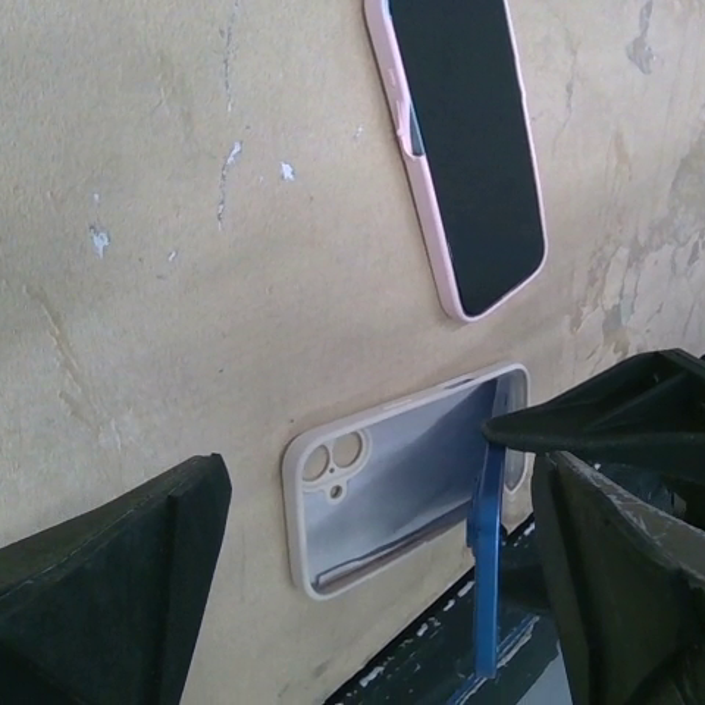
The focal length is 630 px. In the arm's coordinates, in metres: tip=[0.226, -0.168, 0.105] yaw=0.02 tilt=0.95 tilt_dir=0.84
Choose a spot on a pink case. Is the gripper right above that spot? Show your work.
Pink case: at (389, 55)
Going straight down, the gripper lands at: (193, 390)
Offset right in the picture: about 0.079 m
Offset up in the picture: about 0.121 m
Picture right, in the arm's axes = (cos(yaw), sin(yaw)) = (cos(0.02), sin(0.02)) = (1.000, 0.020)
Picture up, in the arm's axes = (-sin(yaw), cos(yaw)) = (-0.020, 1.000)
Move = offset right * picture right + offset up * picture up = 0.079 * (1.000, 0.020) + 0.121 * (-0.020, 1.000) = (0.077, 0.123) m
Goal = tip + move = (0.226, -0.168) + (0.077, 0.123) = (0.303, -0.045) m
Distance to move = sqrt(0.077^2 + 0.123^2) = 0.145 m
Lined up (within 0.02 m)? 0.145 >= 0.02, so no
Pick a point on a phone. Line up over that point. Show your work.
Phone: at (442, 40)
Going straight down, the gripper lands at: (193, 390)
Offset right in the picture: about 0.107 m
Offset up in the picture: about 0.132 m
Picture right, in the arm's axes = (cos(yaw), sin(yaw)) = (cos(0.02), sin(0.02)) = (1.000, 0.020)
Picture up, in the arm's axes = (-sin(yaw), cos(yaw)) = (-0.020, 1.000)
Move = offset right * picture right + offset up * picture up = 0.107 * (1.000, 0.020) + 0.132 * (-0.020, 1.000) = (0.104, 0.134) m
Goal = tip + move = (0.226, -0.168) + (0.104, 0.134) = (0.330, -0.034) m
Distance to move = sqrt(0.104^2 + 0.134^2) = 0.170 m
Lined up before moving (within 0.02 m)? 0.170 >= 0.02, so no
